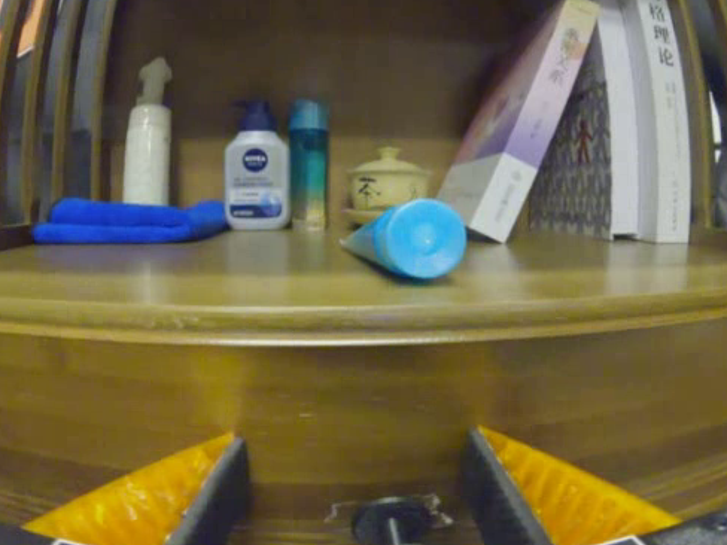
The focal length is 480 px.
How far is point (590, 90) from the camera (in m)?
0.345
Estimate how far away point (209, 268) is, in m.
0.220
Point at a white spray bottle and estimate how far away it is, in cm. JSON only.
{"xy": [148, 139], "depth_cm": 42.5}
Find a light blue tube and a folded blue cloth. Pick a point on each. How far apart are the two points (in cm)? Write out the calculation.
Light blue tube: at (413, 241), depth ≈ 17.7 cm
Folded blue cloth: at (124, 222), depth ≈ 33.5 cm
Gap in the image plane ≈ 19.8 cm
Depth gap = 33.5 - 17.7 = 15.8 cm
Straight-line distance = √(gap in the image plane² + depth gap²) = √(19.8² + 15.8²) = 25.3 cm
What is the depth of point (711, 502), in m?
0.148
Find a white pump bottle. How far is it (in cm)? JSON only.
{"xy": [258, 173], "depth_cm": 44.0}
